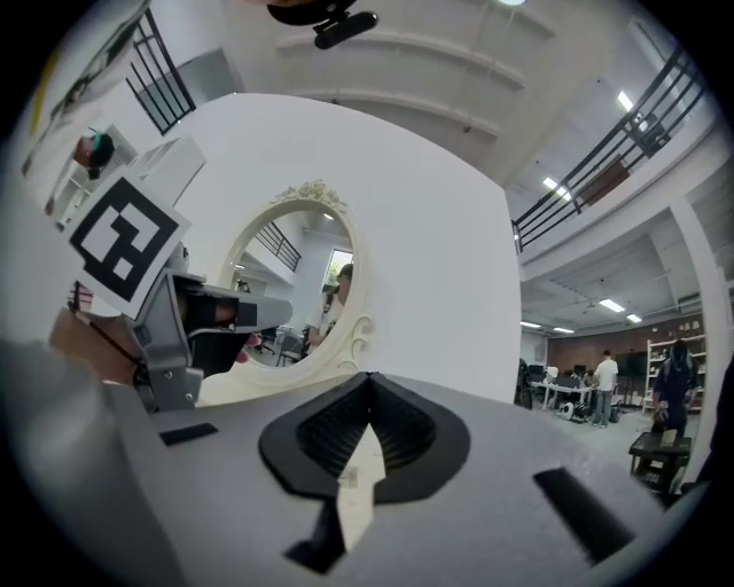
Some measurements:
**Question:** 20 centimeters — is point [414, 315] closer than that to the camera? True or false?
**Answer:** false

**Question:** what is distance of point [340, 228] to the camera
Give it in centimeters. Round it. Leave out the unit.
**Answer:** 59

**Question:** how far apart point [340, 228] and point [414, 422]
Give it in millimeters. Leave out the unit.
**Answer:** 610

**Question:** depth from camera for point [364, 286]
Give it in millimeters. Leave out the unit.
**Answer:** 496

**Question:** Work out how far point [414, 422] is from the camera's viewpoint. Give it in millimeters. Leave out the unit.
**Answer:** 65

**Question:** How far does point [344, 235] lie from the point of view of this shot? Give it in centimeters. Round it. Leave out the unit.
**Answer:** 58

